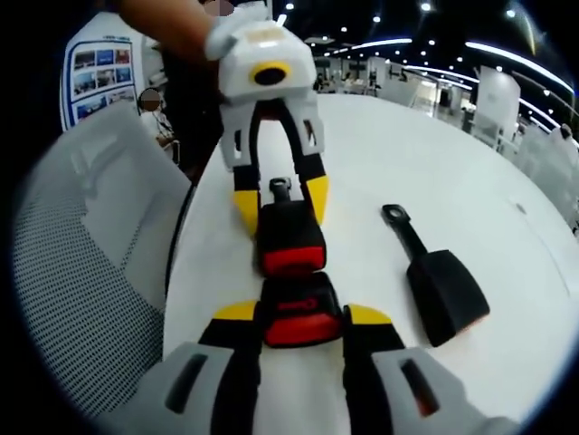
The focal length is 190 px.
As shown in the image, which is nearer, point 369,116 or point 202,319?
point 202,319

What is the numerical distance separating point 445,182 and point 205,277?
14.69 inches

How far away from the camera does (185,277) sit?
0.493 ft

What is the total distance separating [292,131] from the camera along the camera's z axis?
163mm

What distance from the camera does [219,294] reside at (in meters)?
0.139

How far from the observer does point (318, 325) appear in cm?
9.7

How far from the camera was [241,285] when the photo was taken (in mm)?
146

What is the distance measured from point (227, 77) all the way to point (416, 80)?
6508mm

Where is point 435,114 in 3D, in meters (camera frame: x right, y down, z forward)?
(3.975, -3.075, 3.709)

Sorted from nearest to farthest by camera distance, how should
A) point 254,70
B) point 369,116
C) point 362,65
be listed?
point 254,70 < point 369,116 < point 362,65

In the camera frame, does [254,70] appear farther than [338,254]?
No

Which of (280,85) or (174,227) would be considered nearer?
(280,85)

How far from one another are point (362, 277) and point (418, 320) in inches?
2.37

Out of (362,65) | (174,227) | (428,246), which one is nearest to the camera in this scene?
(428,246)

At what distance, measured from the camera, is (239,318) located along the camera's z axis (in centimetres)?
8.6

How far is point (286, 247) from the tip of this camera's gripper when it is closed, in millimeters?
46

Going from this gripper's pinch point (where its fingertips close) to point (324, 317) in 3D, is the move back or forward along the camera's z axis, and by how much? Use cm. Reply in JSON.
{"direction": "back", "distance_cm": 2.7}

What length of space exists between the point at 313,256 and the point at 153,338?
15.9 cm

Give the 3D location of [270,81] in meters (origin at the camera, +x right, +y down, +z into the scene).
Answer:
(-0.019, -0.102, 0.110)

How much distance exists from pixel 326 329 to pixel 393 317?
59mm

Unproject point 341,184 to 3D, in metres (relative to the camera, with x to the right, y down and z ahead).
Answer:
(0.060, -0.051, 0.247)

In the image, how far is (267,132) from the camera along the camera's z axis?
1.468ft

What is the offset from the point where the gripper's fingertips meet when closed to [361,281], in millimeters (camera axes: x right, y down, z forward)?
(48, -15, 17)

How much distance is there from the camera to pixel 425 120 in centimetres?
68.3

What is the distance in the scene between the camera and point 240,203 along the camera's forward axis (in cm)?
16.3

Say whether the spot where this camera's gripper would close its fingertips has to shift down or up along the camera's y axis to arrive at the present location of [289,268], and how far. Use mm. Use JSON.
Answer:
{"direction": "up", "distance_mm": 29}
